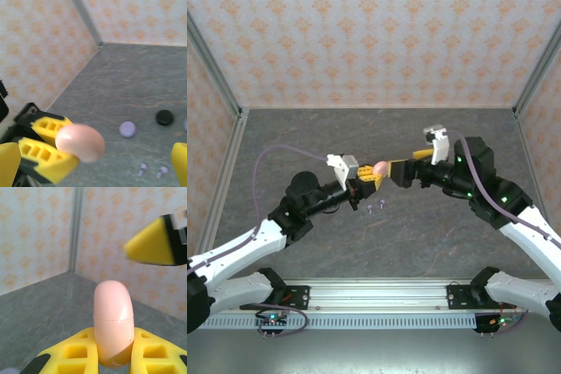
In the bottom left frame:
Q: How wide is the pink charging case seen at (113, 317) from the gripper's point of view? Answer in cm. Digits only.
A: 1.9
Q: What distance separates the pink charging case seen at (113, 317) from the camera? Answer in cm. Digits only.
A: 6.9
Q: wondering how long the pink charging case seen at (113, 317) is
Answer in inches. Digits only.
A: 1.7
